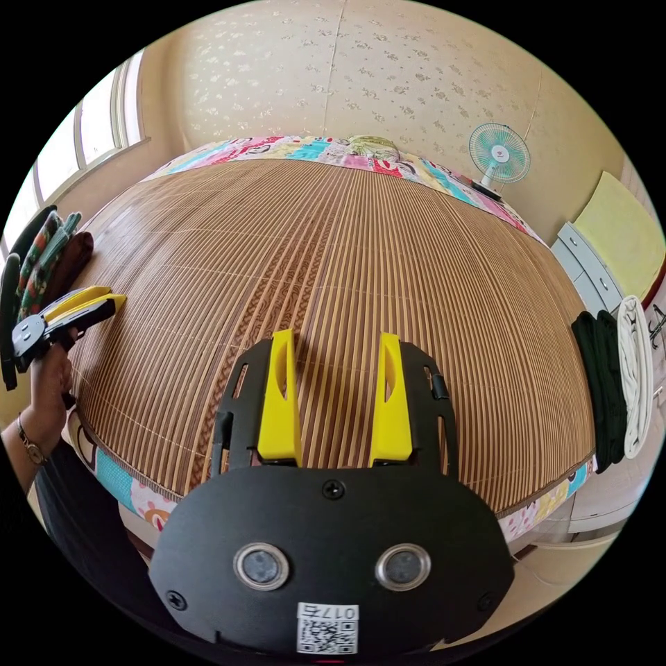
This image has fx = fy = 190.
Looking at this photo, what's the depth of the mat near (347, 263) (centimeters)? About 20.6 centimeters.
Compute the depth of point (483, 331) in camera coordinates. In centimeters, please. About 19.0 centimeters.
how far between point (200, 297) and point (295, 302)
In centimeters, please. About 9.6 centimeters.
